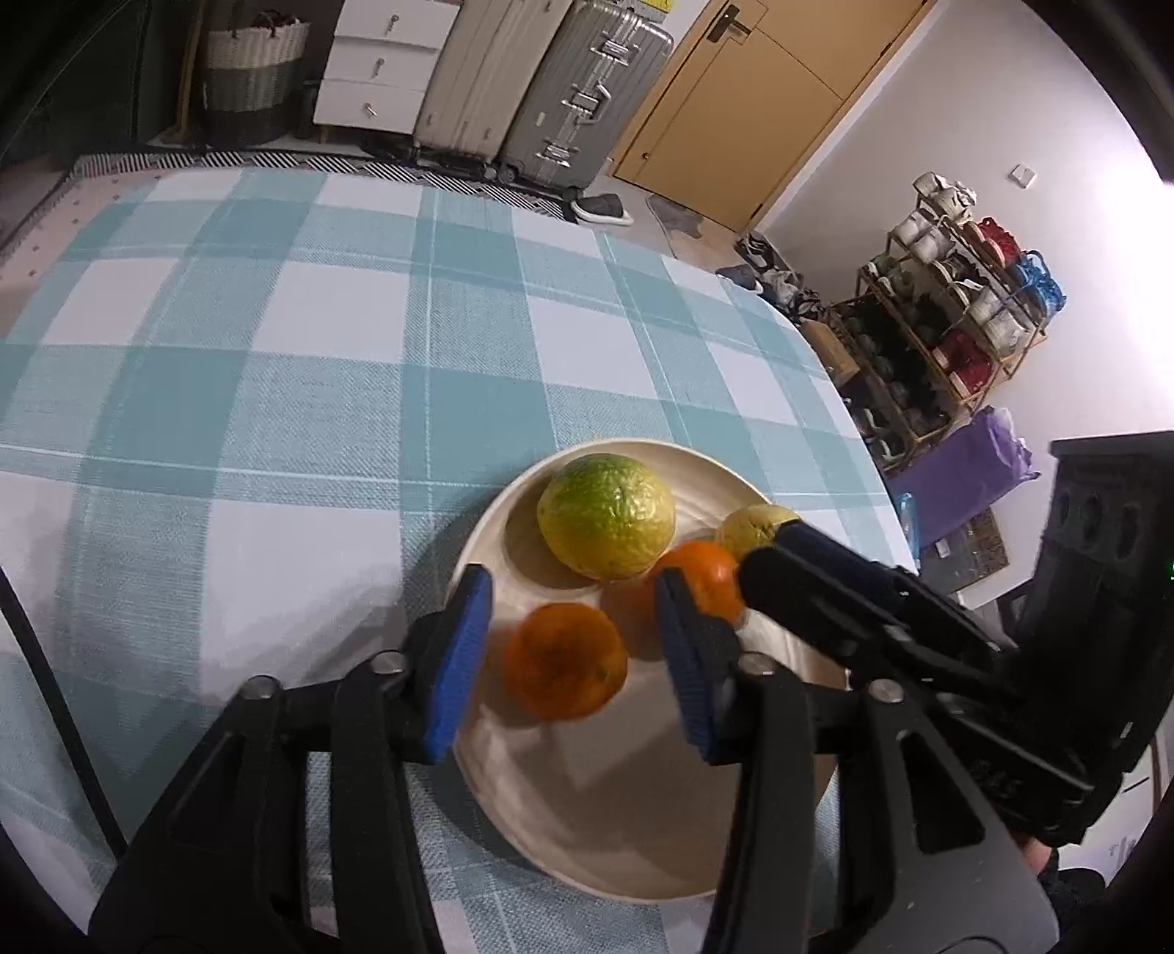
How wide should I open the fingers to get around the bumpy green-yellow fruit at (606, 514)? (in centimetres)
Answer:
5.3 cm.
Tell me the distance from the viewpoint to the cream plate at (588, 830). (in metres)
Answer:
0.133 m.
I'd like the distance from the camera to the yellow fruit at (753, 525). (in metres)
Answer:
0.211 m.
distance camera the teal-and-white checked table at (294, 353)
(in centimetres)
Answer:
19.6 cm.
